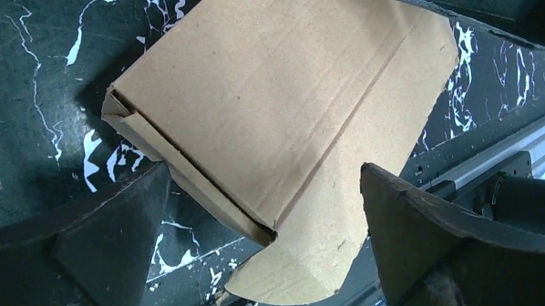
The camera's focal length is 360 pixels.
1. How far should the hand move laterally to line up with the box near <283, 105>? A rough figure will do.
Right by 1 cm
2. Would the box near <283, 105> remain out ahead of the end effector after it moves 5 cm forward?
No
